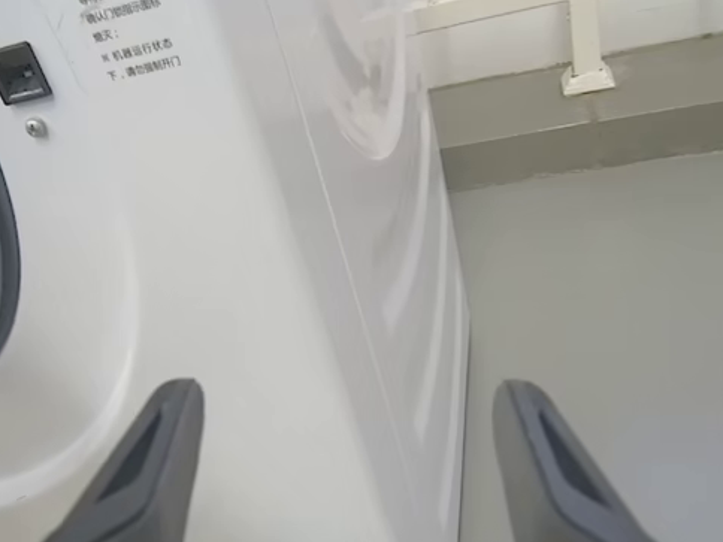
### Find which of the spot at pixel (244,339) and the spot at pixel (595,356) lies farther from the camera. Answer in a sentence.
That's the spot at pixel (595,356).

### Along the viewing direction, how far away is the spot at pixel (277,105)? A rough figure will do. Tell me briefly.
About 0.27 metres from the camera.

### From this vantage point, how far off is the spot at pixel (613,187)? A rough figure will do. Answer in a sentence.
Its depth is about 0.92 metres.

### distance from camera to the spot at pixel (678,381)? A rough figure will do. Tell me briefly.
Looks like 0.63 metres.

